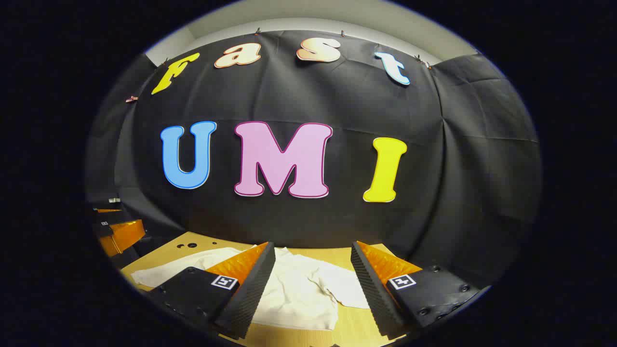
How far into the scene is the garment at [294, 294], counting from the camera, in cm? No need to be exact.
34 centimetres
I need the actual distance from the garment at [294, 294] to the sleeve at [347, 286], not the on-screen one. I need it in cm. No need to be exact.
18 centimetres
Is pixel [368, 143] further back in the scene than the sleeve at [347, 286]?
yes
Next, the distance between pixel [266, 91] and pixel [224, 190]. I need it in cm. No need to be exact.
48 centimetres
How far away from the viewer does pixel [202, 82] sit, in cm? No need to be exact.
43 centimetres
camera to pixel [290, 94] distance pls
I need it in cm. No need to be exact.
51 centimetres
So how far away from us is pixel [224, 190] in this picture, in cm? No need to be exact.
55 centimetres
